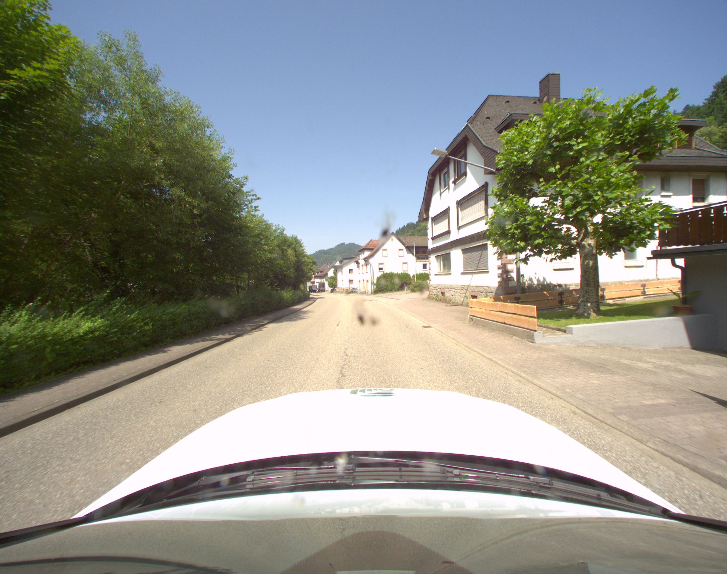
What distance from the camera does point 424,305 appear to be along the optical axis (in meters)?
18.2

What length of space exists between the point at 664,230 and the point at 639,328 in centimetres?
283

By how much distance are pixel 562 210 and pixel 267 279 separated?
1114 inches

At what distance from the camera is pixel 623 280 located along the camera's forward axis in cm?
1306

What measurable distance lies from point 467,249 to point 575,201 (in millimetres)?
9689

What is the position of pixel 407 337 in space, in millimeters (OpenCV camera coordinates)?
(1164, 1534, 8149)

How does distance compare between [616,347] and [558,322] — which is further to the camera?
[558,322]

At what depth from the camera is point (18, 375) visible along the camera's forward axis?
468 centimetres

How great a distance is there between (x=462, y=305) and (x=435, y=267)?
573 centimetres

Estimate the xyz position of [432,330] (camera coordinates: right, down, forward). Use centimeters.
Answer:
(220, 153, 941)

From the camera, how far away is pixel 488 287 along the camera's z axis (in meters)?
13.5

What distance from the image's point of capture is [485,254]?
13796mm

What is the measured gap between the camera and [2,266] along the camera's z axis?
657 centimetres

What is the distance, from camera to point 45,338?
5.10m

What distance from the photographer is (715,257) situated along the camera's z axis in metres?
6.45

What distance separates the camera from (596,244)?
794cm

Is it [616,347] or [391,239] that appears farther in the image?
[391,239]

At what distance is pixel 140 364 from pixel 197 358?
3.76ft

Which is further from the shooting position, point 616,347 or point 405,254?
point 405,254

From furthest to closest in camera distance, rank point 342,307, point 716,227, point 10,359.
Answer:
point 342,307 > point 716,227 > point 10,359

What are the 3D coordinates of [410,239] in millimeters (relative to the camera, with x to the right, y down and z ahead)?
(8888, -9757, 58204)

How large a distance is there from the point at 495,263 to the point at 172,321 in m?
13.1

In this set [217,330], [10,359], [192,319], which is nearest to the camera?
[10,359]
